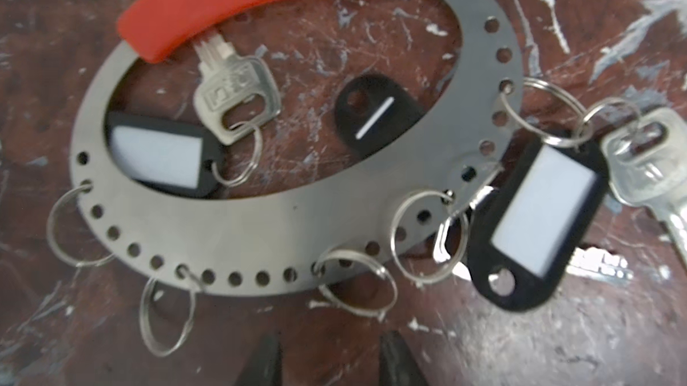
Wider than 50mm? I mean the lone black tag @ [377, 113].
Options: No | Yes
No
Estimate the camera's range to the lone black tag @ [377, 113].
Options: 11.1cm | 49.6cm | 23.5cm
11.1cm
